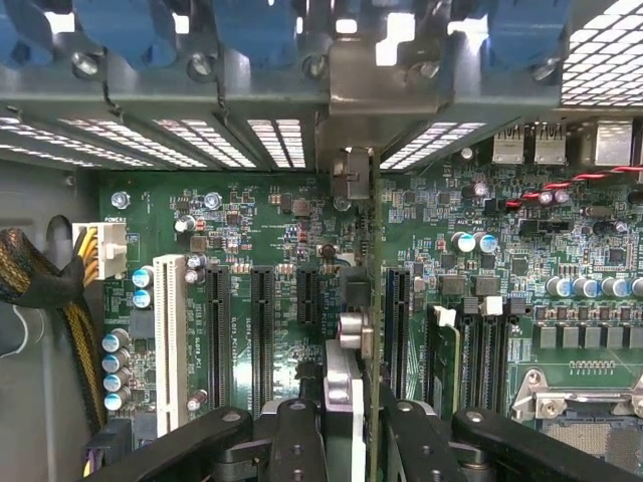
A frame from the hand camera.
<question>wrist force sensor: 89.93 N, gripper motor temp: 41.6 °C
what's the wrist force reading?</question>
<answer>The wrist force sensor reads 89.93 N.</answer>
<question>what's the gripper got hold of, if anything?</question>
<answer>a thin green circuit board, edge-on</answer>
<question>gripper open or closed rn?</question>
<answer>closed on something thin</answer>
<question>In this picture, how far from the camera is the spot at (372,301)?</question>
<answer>116 mm</answer>
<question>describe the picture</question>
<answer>A black gripper works inside an open computer case, above a green motherboard with expansion slots, capacitors and cables, below a perforated metal panel.</answer>
